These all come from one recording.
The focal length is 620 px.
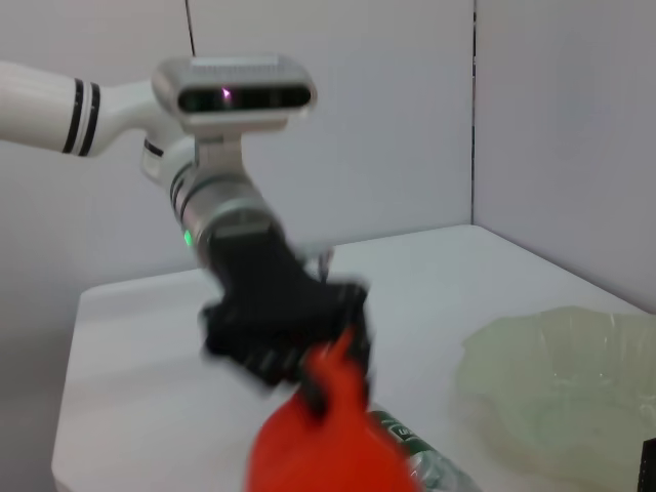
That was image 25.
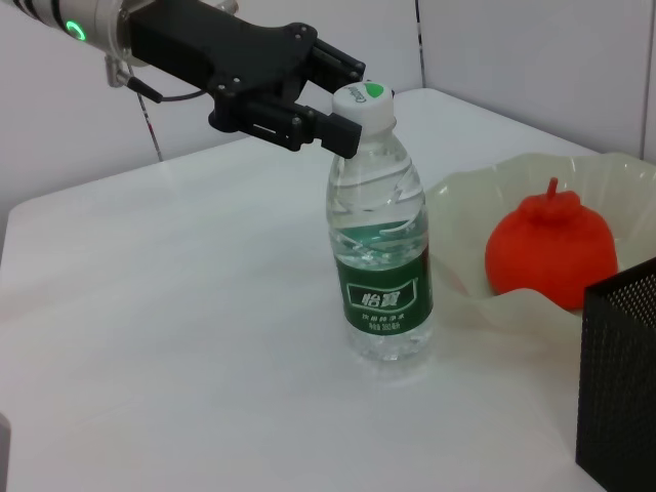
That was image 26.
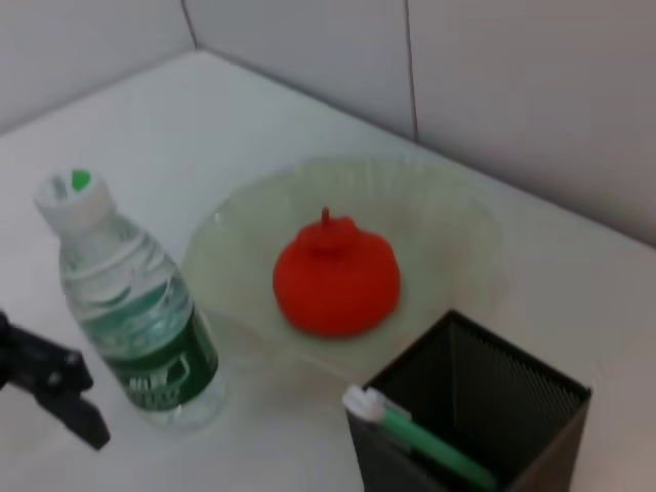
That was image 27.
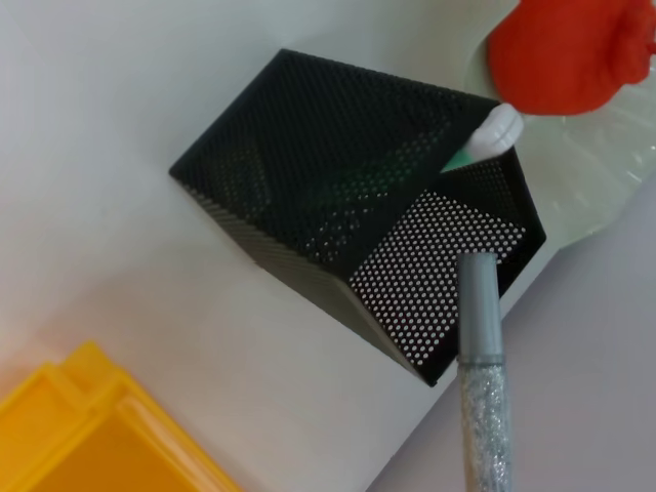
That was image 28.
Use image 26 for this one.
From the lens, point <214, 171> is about 0.781 metres away.
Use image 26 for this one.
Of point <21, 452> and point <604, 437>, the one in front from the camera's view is point <604, 437>.
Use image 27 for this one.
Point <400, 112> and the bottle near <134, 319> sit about 0.370 metres from each other.
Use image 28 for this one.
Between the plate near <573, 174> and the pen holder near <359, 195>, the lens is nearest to the pen holder.
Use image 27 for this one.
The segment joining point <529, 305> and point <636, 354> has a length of 0.072 metres.
